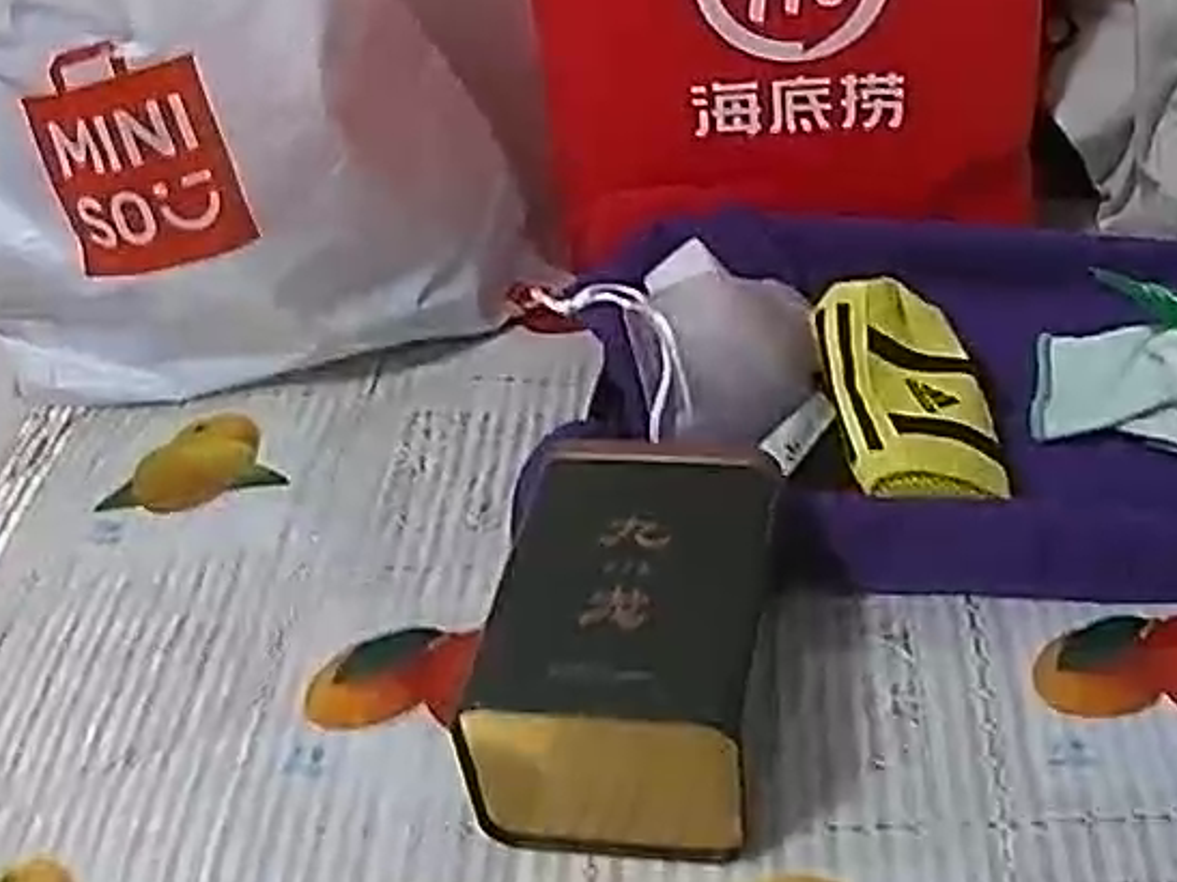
Which side edge of the image, left or right, would the white Miniso plastic bag located at <177, 39> reach if pushed sideways along the longest route out?
right
Which would leave less of the scene visible when the robot holds it up to its camera, the yellow pouch or the white Miniso plastic bag located at <177, 39>?
the white Miniso plastic bag
In a smallest-to-largest lineup, would putting the white Miniso plastic bag located at <177, 39> before the yellow pouch be a mistake?
yes
Laying a cloth over one half of the frame, right or left, which half leaves the yellow pouch covered?
right
